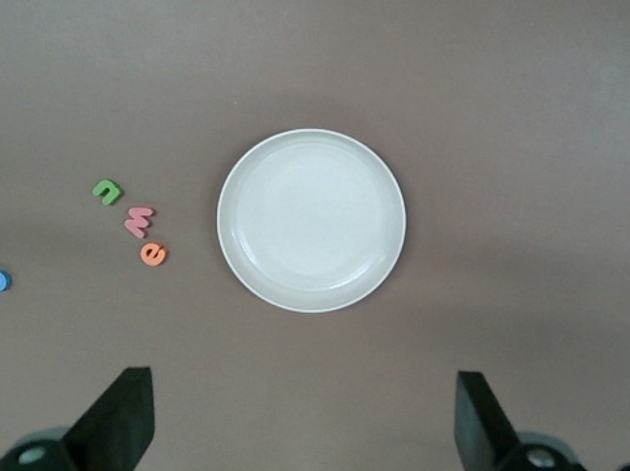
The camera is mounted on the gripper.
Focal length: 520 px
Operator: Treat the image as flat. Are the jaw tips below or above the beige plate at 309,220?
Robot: In the image, the jaw tips are below the beige plate at 309,220.
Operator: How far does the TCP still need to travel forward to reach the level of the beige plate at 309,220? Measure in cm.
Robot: Close to 40.2 cm.
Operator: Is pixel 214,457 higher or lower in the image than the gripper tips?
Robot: Pixel 214,457 is lower in the image.
